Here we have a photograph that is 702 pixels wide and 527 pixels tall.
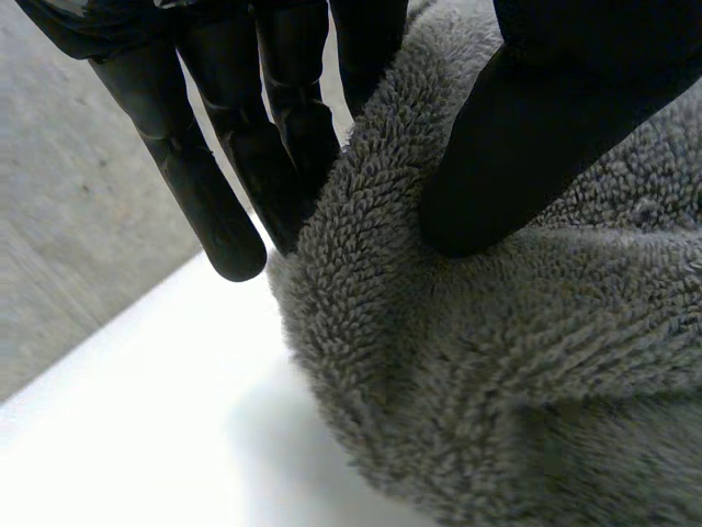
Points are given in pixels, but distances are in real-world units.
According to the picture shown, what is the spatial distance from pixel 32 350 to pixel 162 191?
0.831 feet

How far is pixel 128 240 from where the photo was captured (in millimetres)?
572

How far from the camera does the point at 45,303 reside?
0.512 metres

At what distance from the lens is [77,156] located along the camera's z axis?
535 mm

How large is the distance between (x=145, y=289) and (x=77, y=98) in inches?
10.05

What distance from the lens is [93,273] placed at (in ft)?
1.790

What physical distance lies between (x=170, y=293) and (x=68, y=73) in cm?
30.5

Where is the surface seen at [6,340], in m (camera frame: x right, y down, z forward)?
(-0.396, 0.084, 0.489)

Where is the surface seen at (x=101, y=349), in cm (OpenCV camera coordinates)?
(-27.3, 9.0, 46.6)

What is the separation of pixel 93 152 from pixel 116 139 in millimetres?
33

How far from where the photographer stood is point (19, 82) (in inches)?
19.65

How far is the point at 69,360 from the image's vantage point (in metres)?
0.495

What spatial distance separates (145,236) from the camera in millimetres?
587

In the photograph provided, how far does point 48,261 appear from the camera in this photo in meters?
0.515

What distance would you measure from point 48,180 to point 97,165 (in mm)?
58

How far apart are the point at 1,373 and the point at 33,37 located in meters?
0.395

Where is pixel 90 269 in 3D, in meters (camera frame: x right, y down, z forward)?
(-0.333, 0.003, 0.544)

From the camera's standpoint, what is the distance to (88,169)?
0.543m
